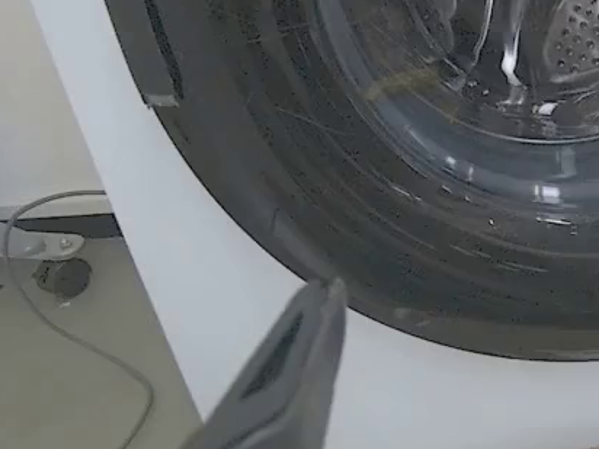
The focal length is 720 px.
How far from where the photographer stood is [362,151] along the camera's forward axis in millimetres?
434

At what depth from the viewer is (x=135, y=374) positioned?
0.923 m

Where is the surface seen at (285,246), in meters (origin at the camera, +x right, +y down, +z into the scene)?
(-0.008, 0.014, 0.449)

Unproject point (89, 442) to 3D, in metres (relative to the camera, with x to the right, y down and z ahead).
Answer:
(-0.222, 0.238, 0.845)

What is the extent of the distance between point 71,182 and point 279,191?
31.62 inches

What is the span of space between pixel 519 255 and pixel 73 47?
279 millimetres

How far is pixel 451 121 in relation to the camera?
1.490 ft

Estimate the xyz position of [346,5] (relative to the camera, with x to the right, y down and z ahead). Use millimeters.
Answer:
(26, -124, 416)

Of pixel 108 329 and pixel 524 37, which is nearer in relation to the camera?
pixel 524 37

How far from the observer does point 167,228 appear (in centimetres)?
49.7

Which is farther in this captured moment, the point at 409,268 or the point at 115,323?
the point at 115,323

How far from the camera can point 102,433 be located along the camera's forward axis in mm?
851

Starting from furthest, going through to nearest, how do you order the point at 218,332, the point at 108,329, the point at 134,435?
the point at 108,329 > the point at 134,435 > the point at 218,332

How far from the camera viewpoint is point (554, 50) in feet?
1.410

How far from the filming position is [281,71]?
410 mm

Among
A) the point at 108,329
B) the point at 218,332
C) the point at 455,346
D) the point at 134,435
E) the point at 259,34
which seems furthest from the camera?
the point at 108,329

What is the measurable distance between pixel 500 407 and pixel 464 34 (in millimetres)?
290

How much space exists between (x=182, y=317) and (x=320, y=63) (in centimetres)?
21.9

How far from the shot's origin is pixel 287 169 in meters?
0.426

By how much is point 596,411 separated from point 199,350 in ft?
1.013

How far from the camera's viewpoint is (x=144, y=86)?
40.3 centimetres

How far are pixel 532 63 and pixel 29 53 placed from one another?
0.801m

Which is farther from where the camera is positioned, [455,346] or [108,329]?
[108,329]
